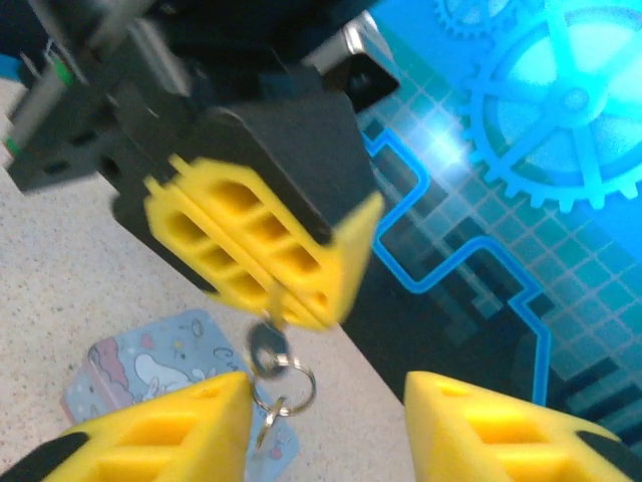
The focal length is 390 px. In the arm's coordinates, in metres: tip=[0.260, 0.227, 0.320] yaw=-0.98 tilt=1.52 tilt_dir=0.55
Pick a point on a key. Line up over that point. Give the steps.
Key: pixel (267, 346)
Spot straight below the gripper: below the image
Offset right in the image ≈ -0.017 m
Offset up in the image ≈ 0.007 m
Image right, in the arm's axes = (cos(yaw), sin(yaw)) = (cos(-0.98), sin(-0.98)) = (0.557, -0.830)
Image up, in the arm's axes = (-sin(yaw), cos(yaw)) = (0.830, 0.557)
Move = offset right · image right + offset up · image up = -0.017 · (0.557, -0.830) + 0.007 · (0.830, 0.557) = (-0.004, 0.018) m
Goal = tip + move = (0.260, 0.227) + (-0.004, 0.018) = (0.256, 0.245) m
Distance to move = √((-0.004)² + 0.018²) = 0.018 m
Lined up to begin with (within 0.02 m)? 0.018 < 0.02, so yes
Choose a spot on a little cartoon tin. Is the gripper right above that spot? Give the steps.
Little cartoon tin: pixel (140, 367)
Spot straight below the gripper: below the image
Offset right in the image ≈ -0.010 m
Offset up in the image ≈ 0.164 m
Image right, in the arm's axes = (cos(yaw), sin(yaw)) = (cos(-0.98), sin(-0.98)) = (0.557, -0.830)
Image up, in the arm's axes = (-sin(yaw), cos(yaw)) = (0.830, 0.557)
Move = offset right · image right + offset up · image up = -0.010 · (0.557, -0.830) + 0.164 · (0.830, 0.557) = (0.131, 0.100) m
Goal = tip + move = (0.260, 0.227) + (0.131, 0.100) = (0.391, 0.327) m
Distance to move = √(0.131² + 0.100²) = 0.165 m
Lined up (within 0.02 m)? 0.165 ≥ 0.02, so no
